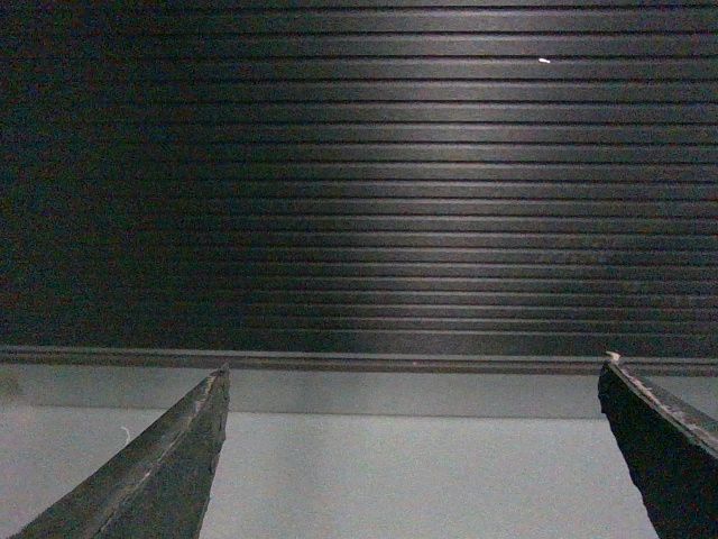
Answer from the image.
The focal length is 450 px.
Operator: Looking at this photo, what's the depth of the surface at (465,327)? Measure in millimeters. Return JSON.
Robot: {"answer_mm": 638}
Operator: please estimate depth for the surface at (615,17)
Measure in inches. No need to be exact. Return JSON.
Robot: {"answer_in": 18}
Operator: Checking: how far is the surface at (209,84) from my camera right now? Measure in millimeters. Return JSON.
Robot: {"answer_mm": 500}
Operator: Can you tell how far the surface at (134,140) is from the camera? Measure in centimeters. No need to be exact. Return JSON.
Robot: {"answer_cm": 53}
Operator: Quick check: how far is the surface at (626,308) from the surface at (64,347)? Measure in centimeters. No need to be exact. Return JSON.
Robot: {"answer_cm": 81}
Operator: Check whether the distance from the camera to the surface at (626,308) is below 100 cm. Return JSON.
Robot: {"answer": true}
